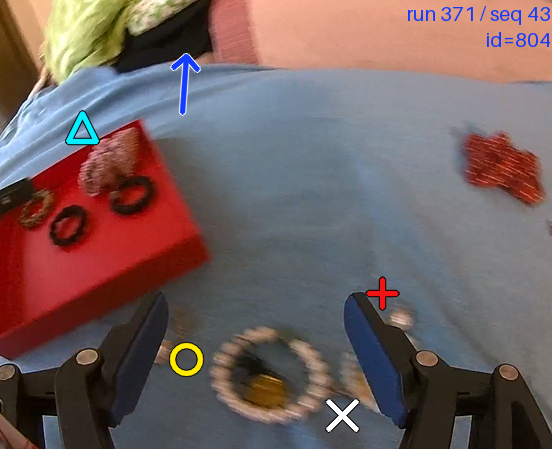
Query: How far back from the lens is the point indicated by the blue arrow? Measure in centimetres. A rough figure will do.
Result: It's 56 centimeters away.
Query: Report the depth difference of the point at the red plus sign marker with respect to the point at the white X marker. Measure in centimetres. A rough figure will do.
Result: Roughly 5 centimeters.
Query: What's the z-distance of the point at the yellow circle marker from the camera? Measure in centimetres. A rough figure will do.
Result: It's about 19 centimeters away.
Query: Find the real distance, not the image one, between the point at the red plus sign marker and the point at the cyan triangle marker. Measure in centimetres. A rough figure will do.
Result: About 52 centimeters apart.
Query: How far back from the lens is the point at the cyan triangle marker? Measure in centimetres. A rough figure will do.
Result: It's about 44 centimeters away.
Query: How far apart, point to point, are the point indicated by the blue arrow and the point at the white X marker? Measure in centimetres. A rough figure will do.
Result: 66 centimeters or so.
